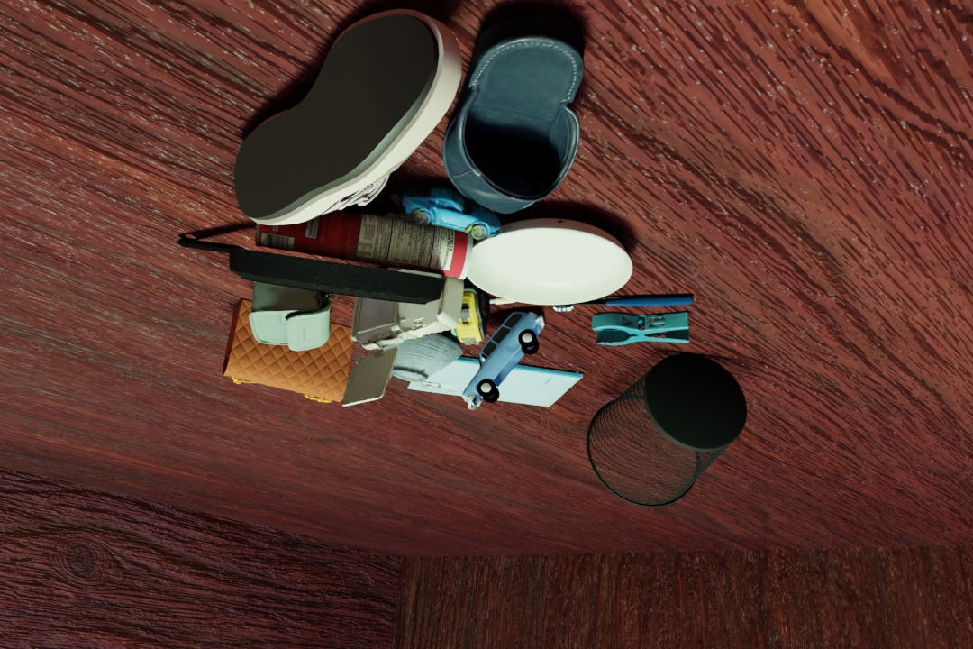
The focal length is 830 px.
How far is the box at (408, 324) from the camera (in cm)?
95.6
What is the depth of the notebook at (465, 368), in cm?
135.3
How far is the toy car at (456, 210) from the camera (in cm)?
82.9
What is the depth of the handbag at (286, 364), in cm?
118.5
